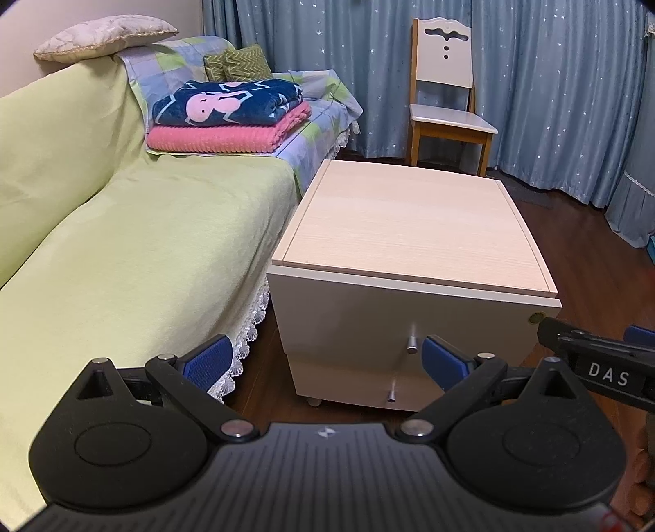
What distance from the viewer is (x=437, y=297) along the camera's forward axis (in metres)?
0.375

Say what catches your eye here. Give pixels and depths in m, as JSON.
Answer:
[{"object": "sofa", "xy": [122, 245], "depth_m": 0.559}, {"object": "cabinet", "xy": [409, 228], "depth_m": 0.461}, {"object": "folded blankets", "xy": [229, 119], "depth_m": 0.866}]

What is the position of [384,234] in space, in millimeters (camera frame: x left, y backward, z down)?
(-81, -450, -50)

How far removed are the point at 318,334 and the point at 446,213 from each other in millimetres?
295

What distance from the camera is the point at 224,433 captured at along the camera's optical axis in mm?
58

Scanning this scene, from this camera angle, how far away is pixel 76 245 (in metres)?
0.572

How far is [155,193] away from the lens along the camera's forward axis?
713mm

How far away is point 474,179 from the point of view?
60.2cm

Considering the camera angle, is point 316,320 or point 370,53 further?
point 370,53

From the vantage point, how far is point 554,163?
57.88 inches

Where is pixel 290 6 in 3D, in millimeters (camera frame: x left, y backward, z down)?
(218, -1254, -1465)

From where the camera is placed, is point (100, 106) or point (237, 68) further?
point (237, 68)

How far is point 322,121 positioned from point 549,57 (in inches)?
55.30

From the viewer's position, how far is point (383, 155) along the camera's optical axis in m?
1.755

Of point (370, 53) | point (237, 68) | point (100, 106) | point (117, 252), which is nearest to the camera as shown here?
point (117, 252)

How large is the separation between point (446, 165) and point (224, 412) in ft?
6.383

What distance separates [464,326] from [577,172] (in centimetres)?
192.7

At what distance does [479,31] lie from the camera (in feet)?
3.734
